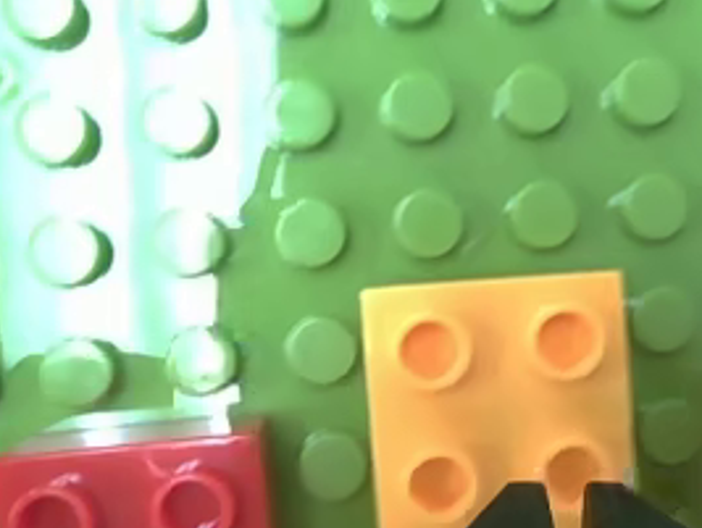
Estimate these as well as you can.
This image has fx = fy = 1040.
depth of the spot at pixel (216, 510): 128 mm
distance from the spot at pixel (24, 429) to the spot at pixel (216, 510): 34 mm
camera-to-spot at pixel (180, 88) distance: 145 mm
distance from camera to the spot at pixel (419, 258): 146 mm
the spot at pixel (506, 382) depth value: 123 mm
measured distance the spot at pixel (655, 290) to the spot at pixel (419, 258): 34 mm
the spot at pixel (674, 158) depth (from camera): 146 mm
